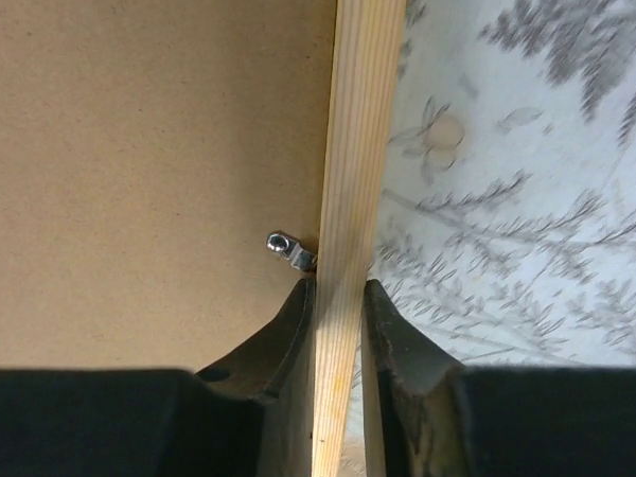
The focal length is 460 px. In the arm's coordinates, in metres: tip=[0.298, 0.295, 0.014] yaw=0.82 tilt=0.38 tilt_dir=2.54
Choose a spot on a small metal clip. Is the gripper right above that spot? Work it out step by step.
Small metal clip: pixel (283, 244)
Spot straight below the gripper: (339, 289)
Offset right in the image ≈ -0.018 m
Offset up in the image ≈ 0.015 m
Image right, in the arm's axes = (cos(yaw), sin(yaw)) = (cos(0.82), sin(0.82)) = (0.682, 0.731)
Image up, in the arm's axes = (-sin(yaw), cos(yaw)) = (-0.731, 0.682)
Move = offset right × image right + offset up × image up = -0.018 × (0.682, 0.731) + 0.015 × (-0.731, 0.682) = (-0.023, -0.003) m
Target = tip + move = (0.298, 0.295) + (-0.023, -0.003) = (0.275, 0.292) m
Length of the move = √((-0.023)² + (-0.003)²) = 0.023 m
Lined up (within 0.02 m)? 0.023 ≥ 0.02, so no
